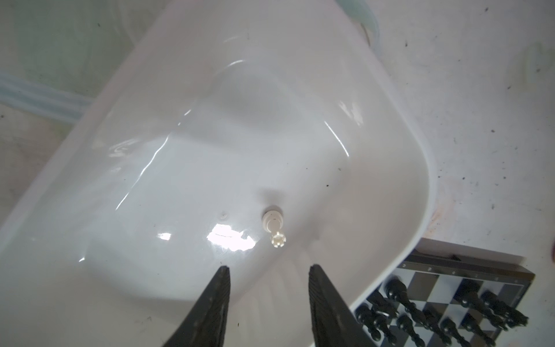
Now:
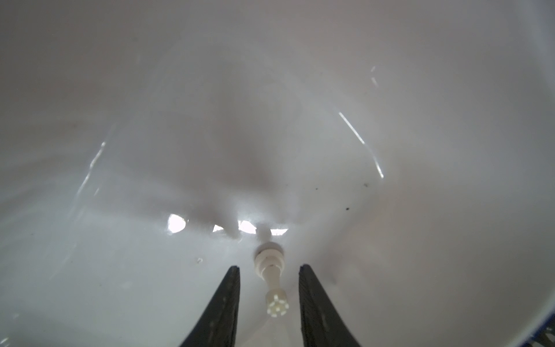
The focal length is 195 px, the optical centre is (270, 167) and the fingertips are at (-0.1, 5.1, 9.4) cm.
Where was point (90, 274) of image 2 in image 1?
[149, 215]
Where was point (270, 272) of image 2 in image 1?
[273, 223]
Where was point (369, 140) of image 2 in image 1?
[341, 139]
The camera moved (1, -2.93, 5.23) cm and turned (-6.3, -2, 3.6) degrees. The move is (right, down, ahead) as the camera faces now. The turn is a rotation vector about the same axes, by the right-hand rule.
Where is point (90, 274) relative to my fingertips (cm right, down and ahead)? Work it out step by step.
Same point in image 1: (149, 215)
Lens distortion: small
With the camera's turn undone = (149, 215) rotated by (6.3, 2, -3.6) degrees = (163, 199)
Parallax in y = 199 - 274 = -75 px
Pixels from centre = 199 - 167 = 32 px
Depth = (focal length * move down - pixels from centre * move ahead) / parallax = (195 * (-2.93) - 32 * 5.23) / (-75) = (-571.35 - 167.36) / (-75) = -738.71 / (-75) = 9.8 cm
Right of the camera ~ -9.1 cm
Down from the camera ~ 5.1 cm
From the fingertips = (right, down, depth) - fingertips = (-9.1, 5.1, 9.8) - (-0.1, 5.1, 9.4) = (-9.0, 0.0, 0.4) cm
Between the fingers? no
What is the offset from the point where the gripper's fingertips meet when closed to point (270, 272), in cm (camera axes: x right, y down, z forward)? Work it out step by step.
Same point in image 1: (273, 223)
Lens distortion: small
With the camera's turn undone = (273, 223) rotated by (6.3, 2, -3.6) degrees = (282, 200)
Parallax in y = 200 - 272 = -72 px
Pixels from centre = 200 - 167 = 33 px
Depth = (focal length * move down - pixels from centre * move ahead) / parallax = (195 * (-2.93) - 33 * 5.23) / (-72) = (-571.35 - 172.59) / (-72) = -743.94 / (-72) = 10.3 cm
Right of the camera ~ 0.0 cm
Down from the camera ~ 5.2 cm
From the fingertips = (right, down, depth) - fingertips = (0.0, 5.2, 10.3) - (-0.1, 5.1, 9.4) = (0.1, 0.1, 0.9) cm
Between the fingers? maybe
